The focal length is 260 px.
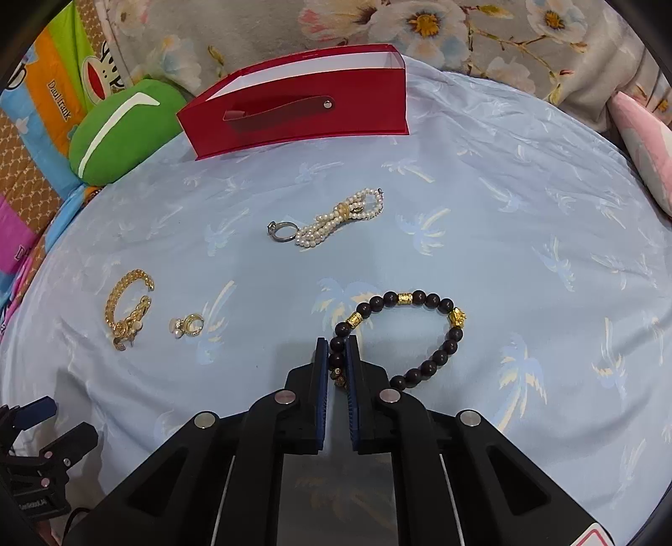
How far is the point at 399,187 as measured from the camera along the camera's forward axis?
0.209 m

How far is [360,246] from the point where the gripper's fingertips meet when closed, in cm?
7.4

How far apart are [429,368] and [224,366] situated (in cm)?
10.6

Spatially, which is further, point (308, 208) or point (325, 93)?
point (325, 93)

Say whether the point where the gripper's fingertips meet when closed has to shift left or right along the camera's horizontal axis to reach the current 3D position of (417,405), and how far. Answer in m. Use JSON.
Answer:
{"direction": "right", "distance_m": 0.023}

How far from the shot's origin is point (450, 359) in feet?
0.381

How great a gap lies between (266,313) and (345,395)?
66mm

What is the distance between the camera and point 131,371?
5.07 inches

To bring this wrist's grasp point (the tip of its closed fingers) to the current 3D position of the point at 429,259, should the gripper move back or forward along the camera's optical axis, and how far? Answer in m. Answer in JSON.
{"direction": "forward", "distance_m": 0.027}

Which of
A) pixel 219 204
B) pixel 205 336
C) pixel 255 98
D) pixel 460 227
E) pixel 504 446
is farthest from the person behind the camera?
pixel 255 98

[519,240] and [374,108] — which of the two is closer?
[519,240]

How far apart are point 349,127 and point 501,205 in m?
0.210

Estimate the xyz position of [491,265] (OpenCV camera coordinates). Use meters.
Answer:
(0.099, -0.011, 0.147)

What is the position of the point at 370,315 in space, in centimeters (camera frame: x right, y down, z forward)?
(1.8, 1.8, 13.8)

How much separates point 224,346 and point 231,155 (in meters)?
0.296

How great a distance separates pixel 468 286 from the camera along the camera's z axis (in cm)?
14.0

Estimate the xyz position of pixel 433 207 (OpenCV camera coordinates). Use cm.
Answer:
(7.4, -5.8, 18.7)

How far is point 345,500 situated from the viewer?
0.081 metres

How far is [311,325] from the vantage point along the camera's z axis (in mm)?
139

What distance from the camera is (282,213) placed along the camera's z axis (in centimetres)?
20.4

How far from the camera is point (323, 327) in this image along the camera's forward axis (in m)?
0.137

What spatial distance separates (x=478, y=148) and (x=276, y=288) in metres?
0.276

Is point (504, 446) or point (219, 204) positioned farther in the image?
point (219, 204)

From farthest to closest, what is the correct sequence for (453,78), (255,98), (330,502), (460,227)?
(453,78)
(255,98)
(460,227)
(330,502)

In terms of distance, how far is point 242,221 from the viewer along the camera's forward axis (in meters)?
0.206

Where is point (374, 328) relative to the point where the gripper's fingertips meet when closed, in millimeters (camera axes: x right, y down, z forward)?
(18, -12, 4)

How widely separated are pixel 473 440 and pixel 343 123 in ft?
1.105
